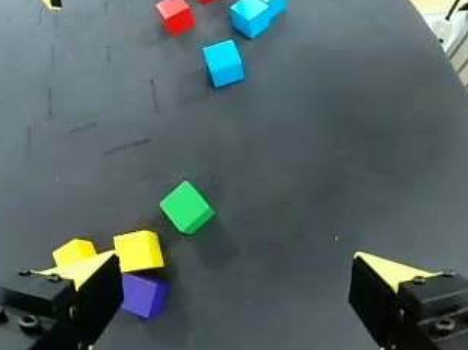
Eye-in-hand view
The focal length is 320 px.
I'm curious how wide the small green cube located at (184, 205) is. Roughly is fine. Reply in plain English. 31 mm
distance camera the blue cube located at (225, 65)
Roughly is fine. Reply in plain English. Close to 289 mm.
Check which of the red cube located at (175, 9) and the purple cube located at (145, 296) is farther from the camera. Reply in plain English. The red cube is further away.
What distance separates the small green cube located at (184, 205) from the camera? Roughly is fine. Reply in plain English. About 247 mm.
